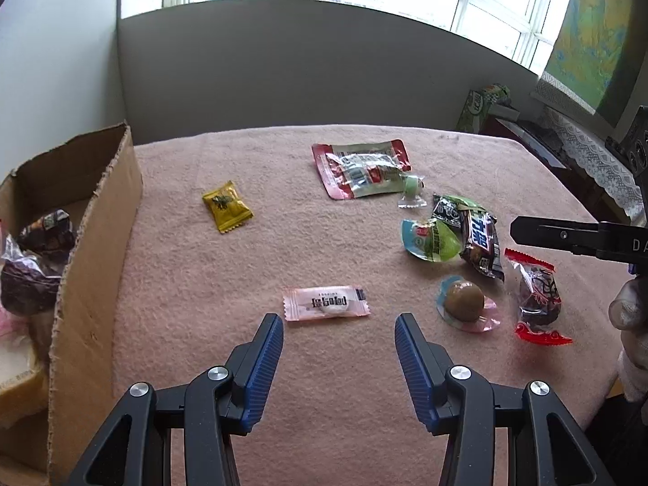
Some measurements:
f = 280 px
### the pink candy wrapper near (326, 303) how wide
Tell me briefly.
19 mm

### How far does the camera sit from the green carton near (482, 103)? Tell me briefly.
Approximately 790 mm.

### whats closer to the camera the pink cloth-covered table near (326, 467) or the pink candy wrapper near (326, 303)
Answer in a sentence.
The pink cloth-covered table is closer to the camera.

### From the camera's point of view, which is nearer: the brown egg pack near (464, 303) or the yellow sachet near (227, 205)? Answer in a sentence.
The brown egg pack is closest.

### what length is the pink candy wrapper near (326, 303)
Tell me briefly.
close to 50 mm

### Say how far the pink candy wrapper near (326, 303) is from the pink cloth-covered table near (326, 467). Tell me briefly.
Estimated: 92 mm.

